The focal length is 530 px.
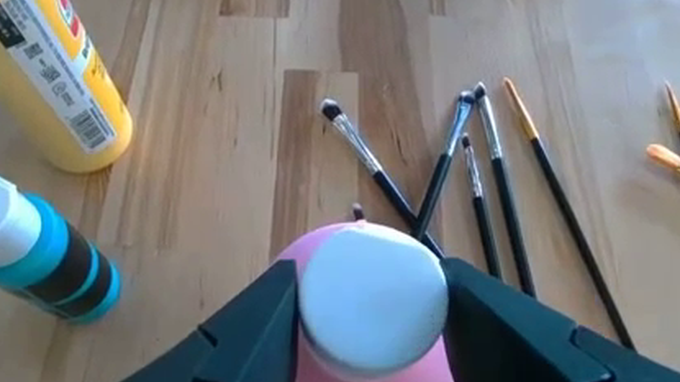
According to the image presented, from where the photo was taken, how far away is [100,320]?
24.7 cm

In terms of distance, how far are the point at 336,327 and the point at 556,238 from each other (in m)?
0.22

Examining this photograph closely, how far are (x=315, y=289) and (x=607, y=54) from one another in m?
0.31

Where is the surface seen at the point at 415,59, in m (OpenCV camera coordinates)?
(0.045, -0.079, 0.322)

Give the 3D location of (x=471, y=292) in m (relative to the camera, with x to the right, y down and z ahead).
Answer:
(0.022, 0.017, 0.088)

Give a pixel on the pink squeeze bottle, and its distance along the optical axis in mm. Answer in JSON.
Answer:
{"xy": [369, 333], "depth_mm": 92}

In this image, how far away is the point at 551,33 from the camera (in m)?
0.34

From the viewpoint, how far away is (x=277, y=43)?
1.056ft

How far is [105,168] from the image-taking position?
28.1 centimetres

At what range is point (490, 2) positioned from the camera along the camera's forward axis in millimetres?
345

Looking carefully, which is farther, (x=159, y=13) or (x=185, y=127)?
(x=159, y=13)

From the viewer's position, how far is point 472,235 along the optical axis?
0.28 metres

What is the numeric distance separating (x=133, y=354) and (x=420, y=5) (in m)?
0.26

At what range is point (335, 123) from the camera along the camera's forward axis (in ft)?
0.97

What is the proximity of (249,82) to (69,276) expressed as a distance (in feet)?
0.50

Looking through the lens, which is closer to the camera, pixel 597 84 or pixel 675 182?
pixel 675 182

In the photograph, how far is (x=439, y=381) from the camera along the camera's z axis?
0.382 feet

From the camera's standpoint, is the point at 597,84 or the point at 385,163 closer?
the point at 385,163
